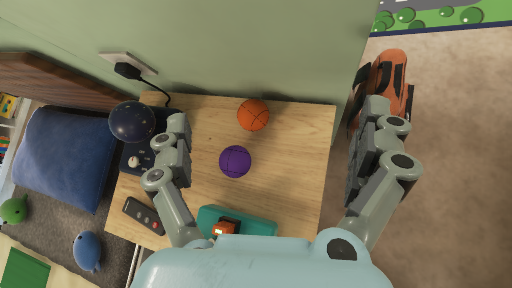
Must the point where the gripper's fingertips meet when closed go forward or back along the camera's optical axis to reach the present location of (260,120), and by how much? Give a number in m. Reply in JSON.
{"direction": "forward", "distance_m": 0.275}

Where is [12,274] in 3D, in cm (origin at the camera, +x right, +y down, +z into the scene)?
(-121.5, 65.1, 100.4)

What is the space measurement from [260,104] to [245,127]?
5.8 cm

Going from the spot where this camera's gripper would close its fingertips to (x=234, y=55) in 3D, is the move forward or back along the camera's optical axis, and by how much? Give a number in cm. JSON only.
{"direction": "forward", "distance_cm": 18.9}

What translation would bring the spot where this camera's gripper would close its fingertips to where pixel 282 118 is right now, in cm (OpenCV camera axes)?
(5.1, -4.4, 31.9)

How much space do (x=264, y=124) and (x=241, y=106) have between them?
0.062 meters

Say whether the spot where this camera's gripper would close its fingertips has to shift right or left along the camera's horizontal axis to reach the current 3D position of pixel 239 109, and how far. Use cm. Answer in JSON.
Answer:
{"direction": "left", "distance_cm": 4.5}

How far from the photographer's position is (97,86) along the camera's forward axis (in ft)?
2.055

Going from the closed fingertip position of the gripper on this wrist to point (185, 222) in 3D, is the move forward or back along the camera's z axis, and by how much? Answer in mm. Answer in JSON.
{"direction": "back", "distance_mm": 66}

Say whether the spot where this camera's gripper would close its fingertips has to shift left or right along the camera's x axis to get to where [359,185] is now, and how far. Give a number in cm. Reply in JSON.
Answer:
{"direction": "right", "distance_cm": 4.4}

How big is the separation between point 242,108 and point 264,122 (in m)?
0.055

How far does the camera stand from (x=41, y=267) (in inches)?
37.40

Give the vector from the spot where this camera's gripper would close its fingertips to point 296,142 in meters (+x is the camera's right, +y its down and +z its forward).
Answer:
(0.080, 0.011, 0.300)

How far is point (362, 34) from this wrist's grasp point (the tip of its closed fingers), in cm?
18.2

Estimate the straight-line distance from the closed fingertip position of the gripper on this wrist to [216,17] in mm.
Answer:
189

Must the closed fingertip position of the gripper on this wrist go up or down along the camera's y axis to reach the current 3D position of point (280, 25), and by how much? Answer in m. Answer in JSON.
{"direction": "up", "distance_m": 0.129}

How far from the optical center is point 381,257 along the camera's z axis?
85.5cm

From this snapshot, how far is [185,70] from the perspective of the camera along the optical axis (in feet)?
1.419

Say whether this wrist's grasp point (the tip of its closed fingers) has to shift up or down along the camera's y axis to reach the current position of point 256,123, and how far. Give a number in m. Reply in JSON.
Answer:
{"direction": "up", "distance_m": 0.028}

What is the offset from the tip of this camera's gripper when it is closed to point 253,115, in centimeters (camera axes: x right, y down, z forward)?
(-1.5, -4.4, 26.8)
